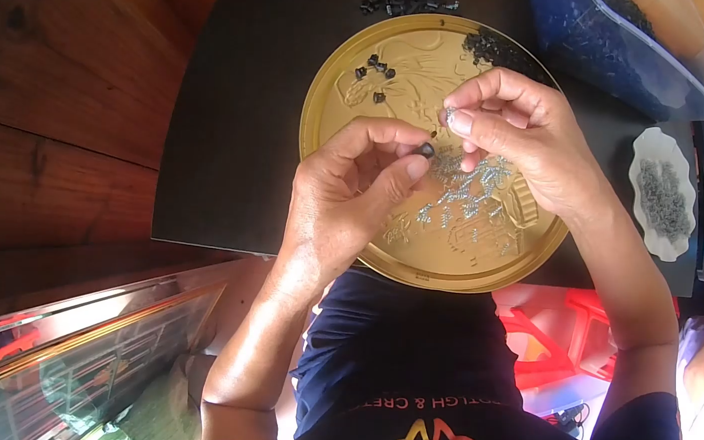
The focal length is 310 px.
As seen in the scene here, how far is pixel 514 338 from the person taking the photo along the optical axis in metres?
0.936

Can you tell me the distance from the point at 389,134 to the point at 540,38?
0.915 feet

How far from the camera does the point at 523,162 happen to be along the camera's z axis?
6.59 inches

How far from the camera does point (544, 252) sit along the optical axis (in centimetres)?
27.4

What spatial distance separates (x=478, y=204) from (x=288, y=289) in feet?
0.628

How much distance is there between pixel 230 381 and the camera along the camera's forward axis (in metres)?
0.255

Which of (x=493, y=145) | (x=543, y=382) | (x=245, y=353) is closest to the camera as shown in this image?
(x=493, y=145)

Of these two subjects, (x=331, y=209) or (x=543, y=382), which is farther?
(x=543, y=382)

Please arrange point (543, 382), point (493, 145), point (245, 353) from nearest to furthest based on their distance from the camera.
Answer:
point (493, 145) → point (245, 353) → point (543, 382)

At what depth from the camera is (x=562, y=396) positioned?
0.472m

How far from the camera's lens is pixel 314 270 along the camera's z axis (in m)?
0.197

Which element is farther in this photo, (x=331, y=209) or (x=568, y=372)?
(x=568, y=372)

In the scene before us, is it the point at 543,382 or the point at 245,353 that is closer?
the point at 245,353

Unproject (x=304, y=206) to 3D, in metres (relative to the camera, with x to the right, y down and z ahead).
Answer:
(-0.029, -0.008, 0.189)

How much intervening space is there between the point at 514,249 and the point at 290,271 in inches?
8.52

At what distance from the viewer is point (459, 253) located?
0.279 metres

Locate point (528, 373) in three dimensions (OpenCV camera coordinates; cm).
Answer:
(38.3, 32.9, 53.1)

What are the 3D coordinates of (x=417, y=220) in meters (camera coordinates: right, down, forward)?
(0.060, 0.000, 0.281)

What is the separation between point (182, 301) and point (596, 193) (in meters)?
0.761

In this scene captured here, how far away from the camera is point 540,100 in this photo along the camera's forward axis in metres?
0.164

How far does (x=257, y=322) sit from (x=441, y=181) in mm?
205

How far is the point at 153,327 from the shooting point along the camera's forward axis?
20.97 inches

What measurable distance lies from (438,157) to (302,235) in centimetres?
15.9
